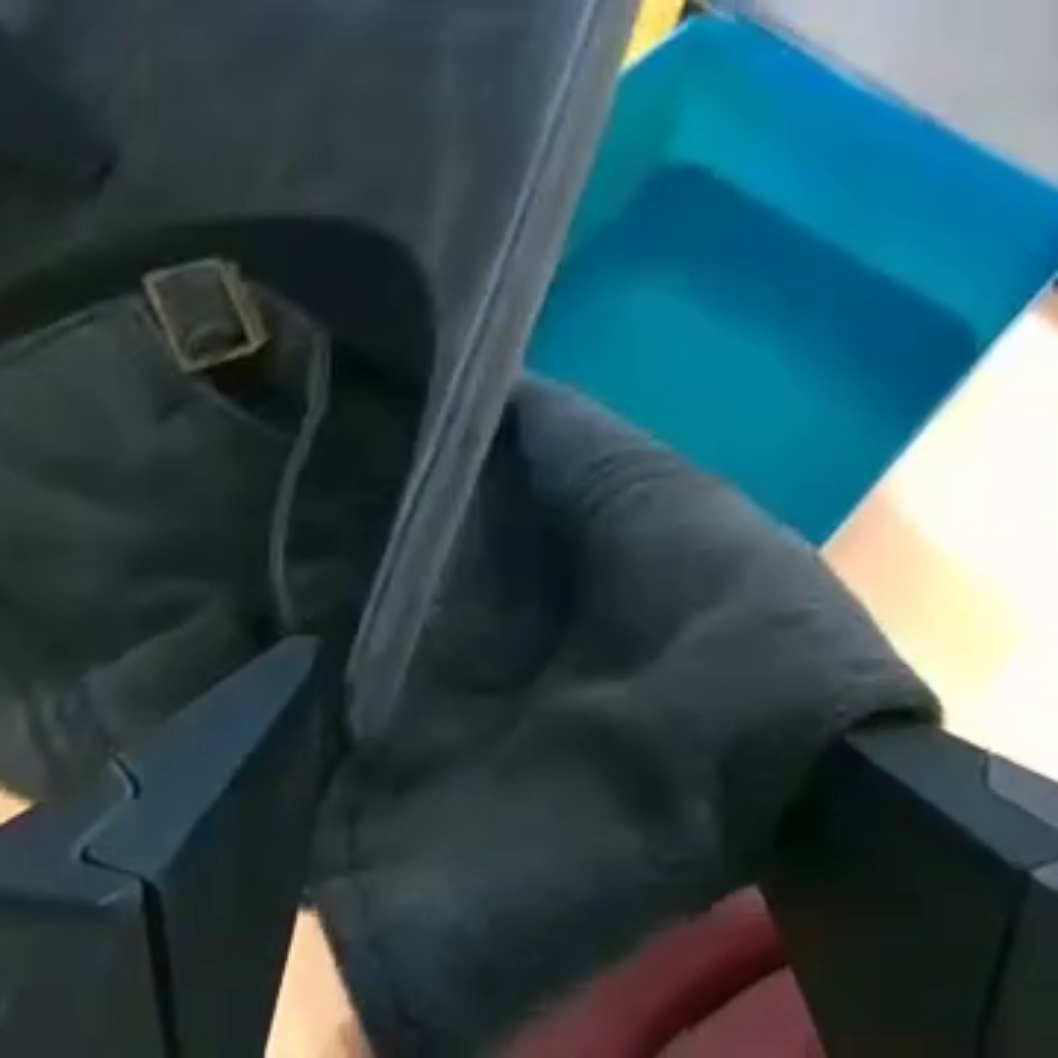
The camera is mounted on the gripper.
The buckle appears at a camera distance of 7 in.
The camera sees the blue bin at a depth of 17 in.
